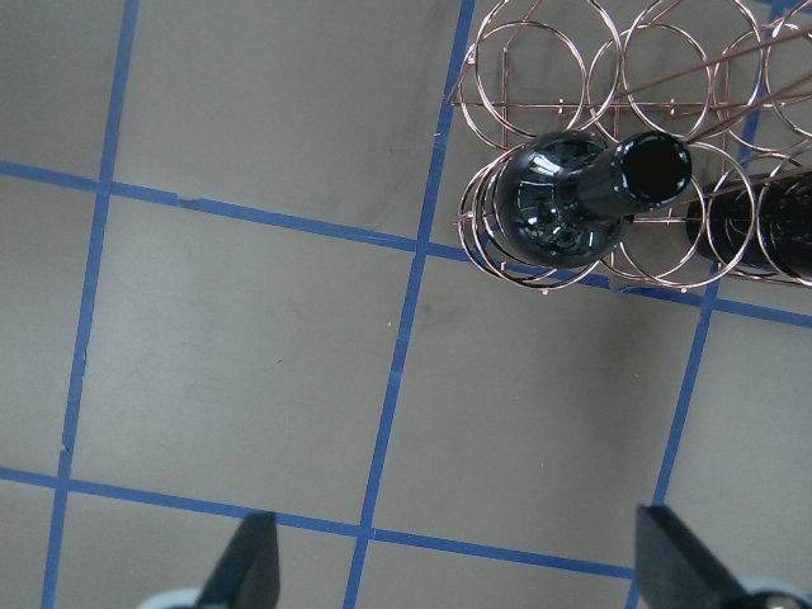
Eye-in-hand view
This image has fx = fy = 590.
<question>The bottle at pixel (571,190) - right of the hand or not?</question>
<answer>Yes.</answer>
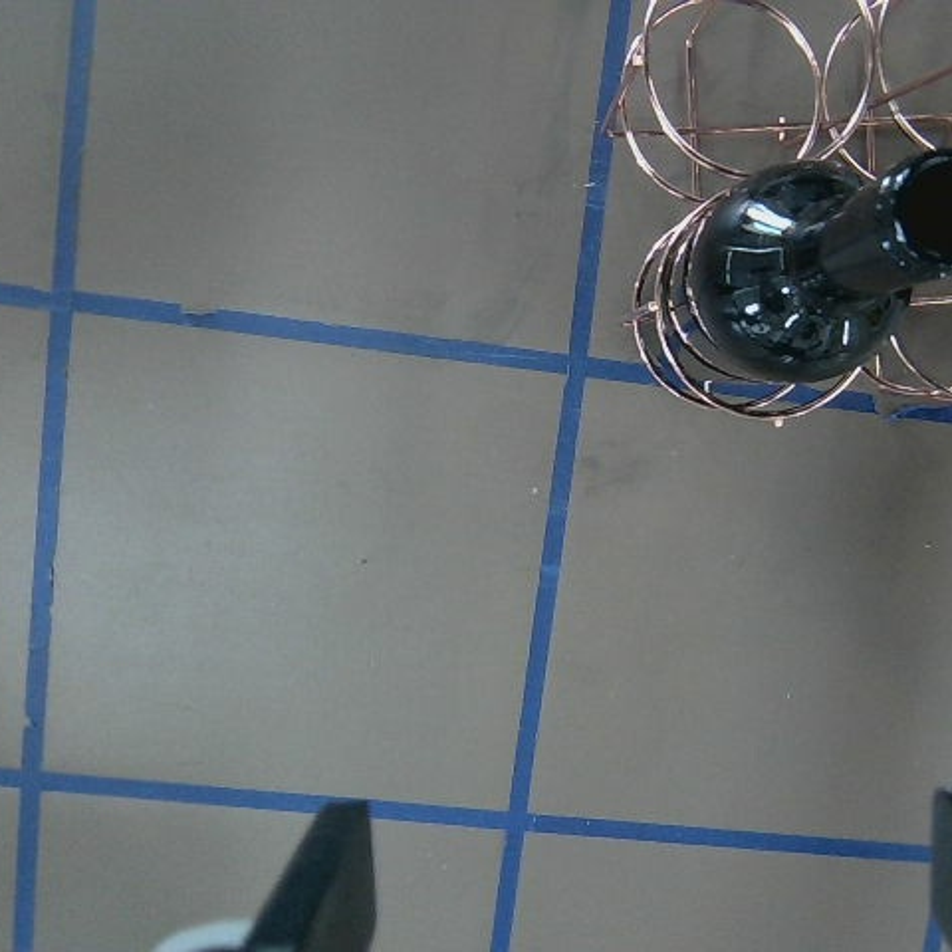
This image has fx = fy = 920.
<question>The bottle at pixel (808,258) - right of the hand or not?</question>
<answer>Yes.</answer>
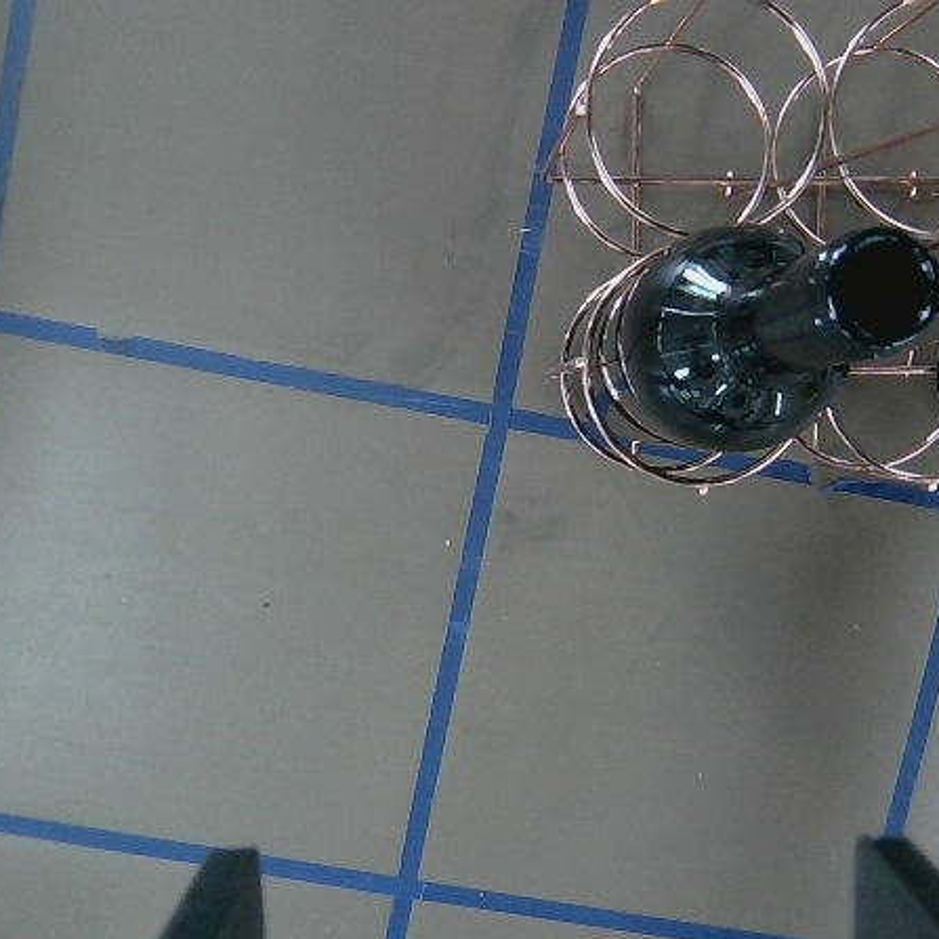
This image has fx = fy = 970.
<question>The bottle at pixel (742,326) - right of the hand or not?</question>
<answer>Yes.</answer>
